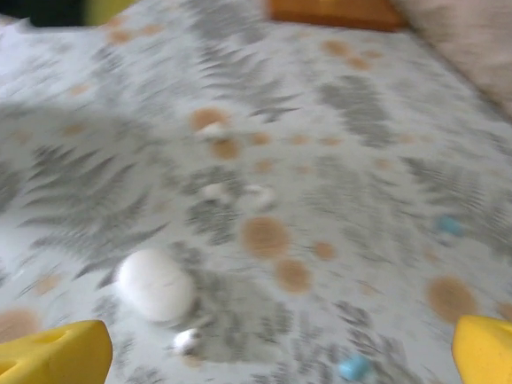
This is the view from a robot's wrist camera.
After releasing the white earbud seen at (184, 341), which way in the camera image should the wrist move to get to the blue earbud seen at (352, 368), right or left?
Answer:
right
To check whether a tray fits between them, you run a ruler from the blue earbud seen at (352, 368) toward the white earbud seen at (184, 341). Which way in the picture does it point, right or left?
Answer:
left
